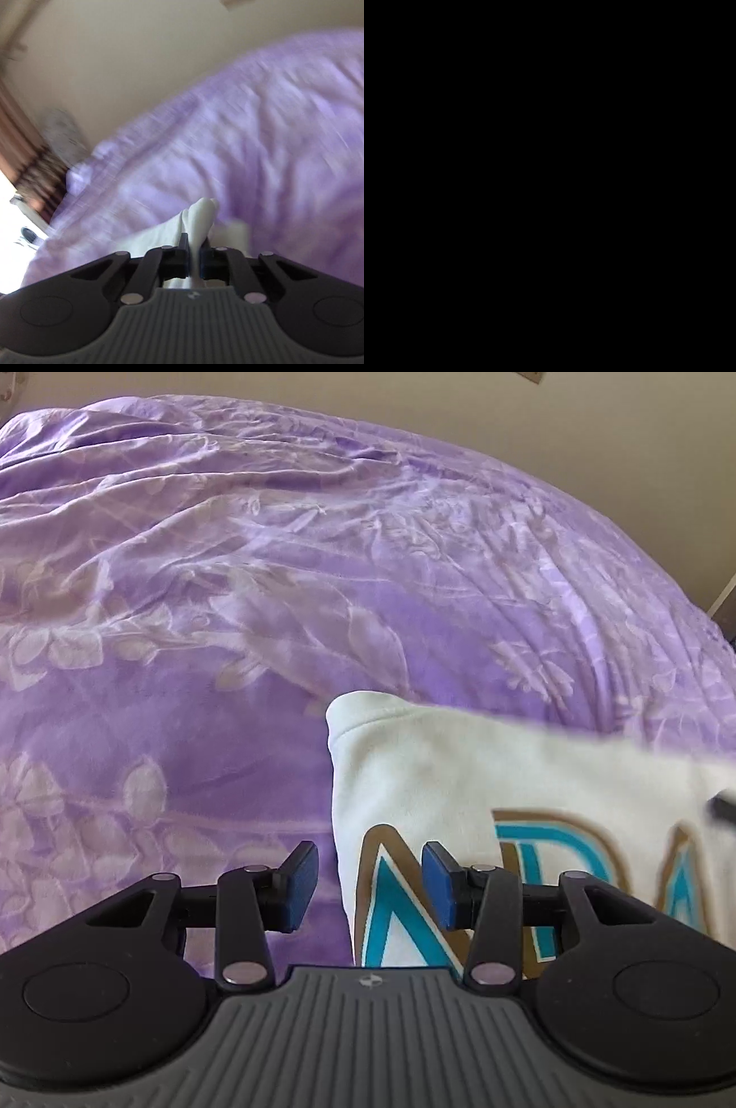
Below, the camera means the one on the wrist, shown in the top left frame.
Work out how far the bedspread at (308, 139) is from the camera's viewpoint. Report lengths in millimetres. Number only. -> 266
Find the depth of the white garment at (201, 218). Report lengths in millimetres. Number only. -> 123
Report the depth value at the spot at (40, 199). Report lengths in millimetres. Number only. -> 1422
What distance is the spot at (51, 210) from the camera at in millimetres? Number only. -> 1484
